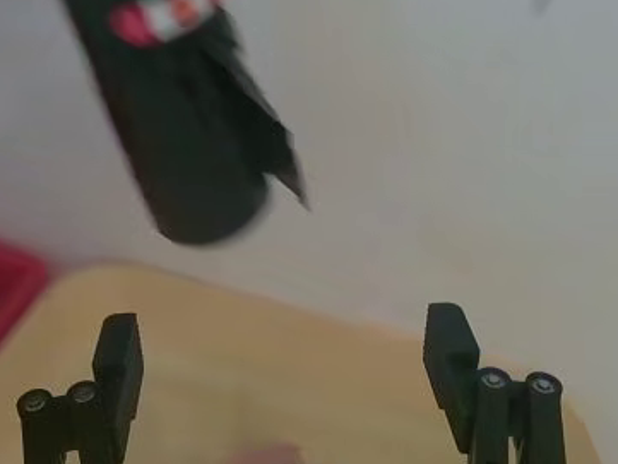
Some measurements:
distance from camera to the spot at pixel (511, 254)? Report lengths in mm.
The spot at pixel (511, 254) sits about 399 mm away.

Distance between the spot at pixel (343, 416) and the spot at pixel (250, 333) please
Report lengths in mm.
Estimated: 83 mm.

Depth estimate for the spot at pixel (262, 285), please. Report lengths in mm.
I'd say 453 mm.

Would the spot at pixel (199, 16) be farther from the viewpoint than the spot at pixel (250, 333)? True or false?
false

